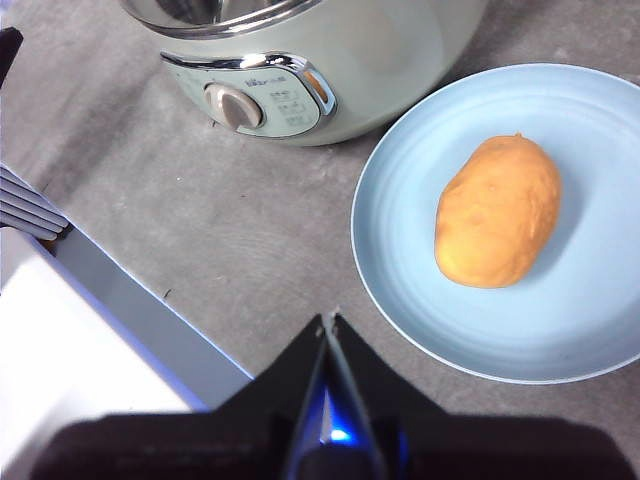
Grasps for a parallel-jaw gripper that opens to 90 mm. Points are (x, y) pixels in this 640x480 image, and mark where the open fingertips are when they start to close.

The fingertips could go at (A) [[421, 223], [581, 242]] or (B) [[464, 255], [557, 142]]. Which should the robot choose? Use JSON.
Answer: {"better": "A", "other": "finger_hits_object"}

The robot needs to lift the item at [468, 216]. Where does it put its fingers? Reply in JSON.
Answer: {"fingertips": [[435, 189], [569, 249]]}

